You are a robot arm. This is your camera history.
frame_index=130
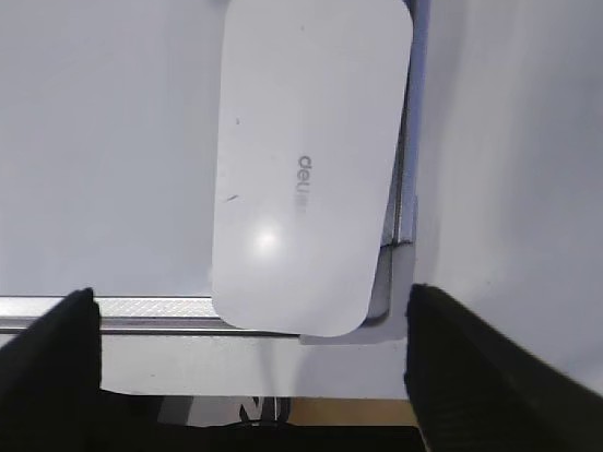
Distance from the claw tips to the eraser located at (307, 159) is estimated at 8.7 centimeters.
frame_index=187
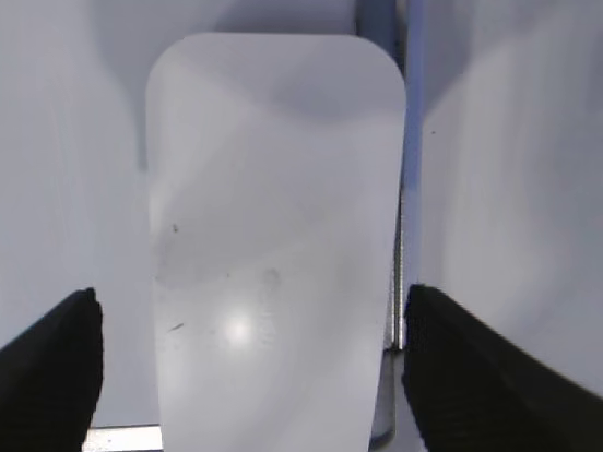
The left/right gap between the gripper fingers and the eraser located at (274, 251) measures 0.7 centimeters to the right.
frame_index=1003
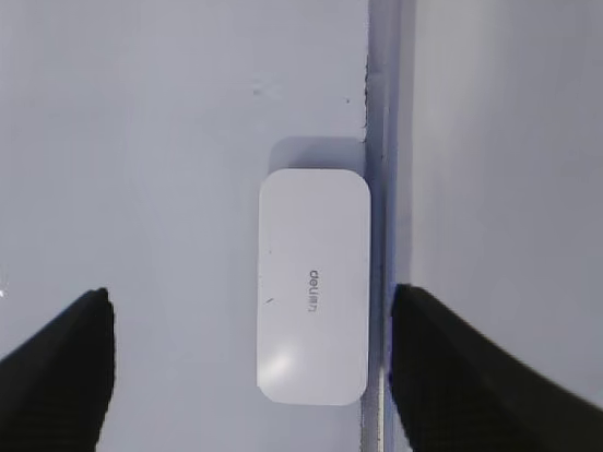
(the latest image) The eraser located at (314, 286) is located 18.9 centimeters from the end effector's fingertips.
